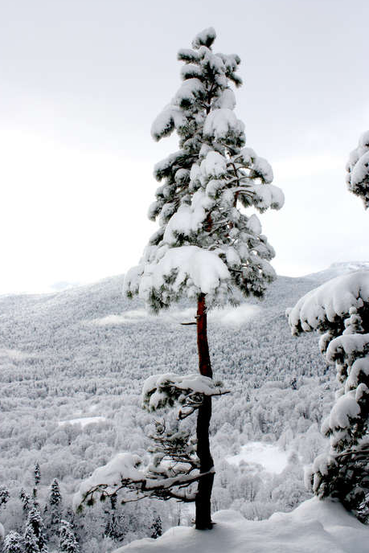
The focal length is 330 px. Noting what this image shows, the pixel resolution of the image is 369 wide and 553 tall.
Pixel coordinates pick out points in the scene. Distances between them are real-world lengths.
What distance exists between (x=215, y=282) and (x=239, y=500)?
8854cm

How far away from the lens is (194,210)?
21.5 ft

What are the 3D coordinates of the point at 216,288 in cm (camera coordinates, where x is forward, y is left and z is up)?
(601, -59, -22)

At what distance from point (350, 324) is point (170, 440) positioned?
4.35 meters

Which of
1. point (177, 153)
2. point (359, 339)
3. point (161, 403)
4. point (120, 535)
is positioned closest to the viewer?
point (359, 339)

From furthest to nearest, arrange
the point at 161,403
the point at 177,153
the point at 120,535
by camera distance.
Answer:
the point at 120,535
the point at 177,153
the point at 161,403

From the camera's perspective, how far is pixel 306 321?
5.94 meters

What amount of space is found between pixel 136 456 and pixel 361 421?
423 cm

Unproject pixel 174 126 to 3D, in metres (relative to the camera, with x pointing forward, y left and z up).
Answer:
(7.14, 0.21, 3.26)

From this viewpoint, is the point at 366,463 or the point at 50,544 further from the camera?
the point at 50,544

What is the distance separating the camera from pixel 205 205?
6.41 meters

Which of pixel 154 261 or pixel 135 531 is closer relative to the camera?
pixel 154 261

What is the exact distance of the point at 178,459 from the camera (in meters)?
6.87

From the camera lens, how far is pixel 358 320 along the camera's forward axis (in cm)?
536

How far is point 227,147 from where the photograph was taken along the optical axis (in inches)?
295

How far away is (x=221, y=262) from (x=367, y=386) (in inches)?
121

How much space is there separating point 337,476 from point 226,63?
33.0 ft

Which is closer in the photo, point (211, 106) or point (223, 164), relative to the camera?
point (223, 164)

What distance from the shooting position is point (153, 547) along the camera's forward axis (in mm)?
6478

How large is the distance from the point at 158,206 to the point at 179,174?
3.41ft

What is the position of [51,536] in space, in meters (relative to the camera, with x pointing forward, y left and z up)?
(66.64, 26.90, -52.69)

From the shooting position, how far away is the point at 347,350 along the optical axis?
534cm

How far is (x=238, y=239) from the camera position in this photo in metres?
7.54
